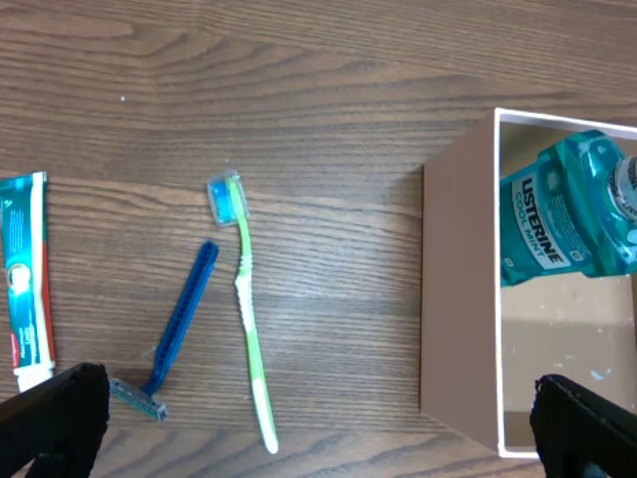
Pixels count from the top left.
Which half of the photo would you search to find the toothpaste tube, left or right?
Answer: Left.
Tap the toothpaste tube on its side farthest from the teal bottle located at (586, 202). Does it scoot right or left as the camera sees it?
Answer: Right.
